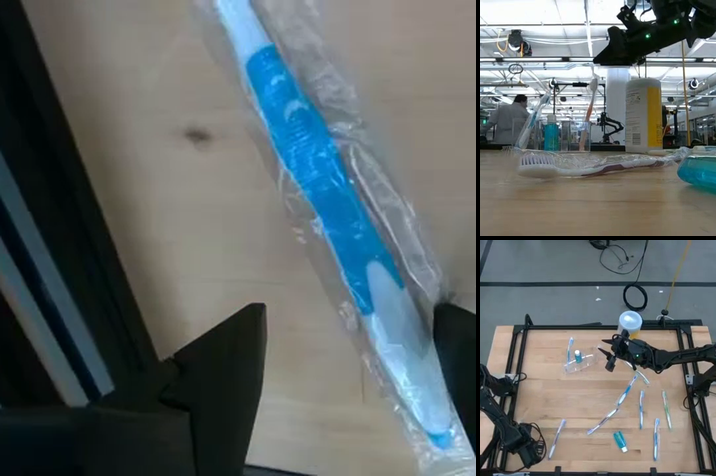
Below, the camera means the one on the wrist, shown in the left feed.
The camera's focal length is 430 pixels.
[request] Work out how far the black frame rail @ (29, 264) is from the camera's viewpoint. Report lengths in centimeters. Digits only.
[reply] 13.0
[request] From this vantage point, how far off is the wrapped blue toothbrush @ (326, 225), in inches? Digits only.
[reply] 3.9
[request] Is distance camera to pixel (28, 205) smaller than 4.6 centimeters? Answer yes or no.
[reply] no
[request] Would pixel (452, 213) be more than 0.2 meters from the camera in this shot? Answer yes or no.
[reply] no
